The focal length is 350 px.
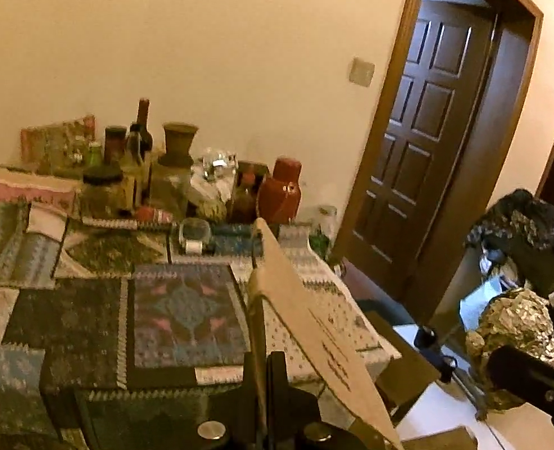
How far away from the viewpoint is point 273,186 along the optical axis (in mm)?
800

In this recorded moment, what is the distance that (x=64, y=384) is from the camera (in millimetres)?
345

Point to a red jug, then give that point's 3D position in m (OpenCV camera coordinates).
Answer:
[282, 189], at (0.014, -0.081, 0.791)

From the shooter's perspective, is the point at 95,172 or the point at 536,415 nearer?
the point at 95,172

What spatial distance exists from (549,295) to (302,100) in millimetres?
1346

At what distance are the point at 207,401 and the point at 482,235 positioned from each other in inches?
61.22

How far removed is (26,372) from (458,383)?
1775mm

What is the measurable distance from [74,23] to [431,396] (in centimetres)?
194.7

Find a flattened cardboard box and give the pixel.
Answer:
[316,335]

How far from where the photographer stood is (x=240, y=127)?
1024 millimetres

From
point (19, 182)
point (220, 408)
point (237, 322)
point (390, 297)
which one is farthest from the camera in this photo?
point (390, 297)

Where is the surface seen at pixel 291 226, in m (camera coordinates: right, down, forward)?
(0.035, 0.002, 0.816)

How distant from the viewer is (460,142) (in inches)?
64.53

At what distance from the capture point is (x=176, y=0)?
2.553 feet

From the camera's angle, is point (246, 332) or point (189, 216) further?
point (189, 216)

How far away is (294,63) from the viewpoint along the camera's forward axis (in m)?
0.981

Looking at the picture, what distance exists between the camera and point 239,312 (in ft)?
1.851

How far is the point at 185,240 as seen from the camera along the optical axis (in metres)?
0.694

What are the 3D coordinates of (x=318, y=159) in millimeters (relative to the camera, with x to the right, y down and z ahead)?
(142, -224, 1164)
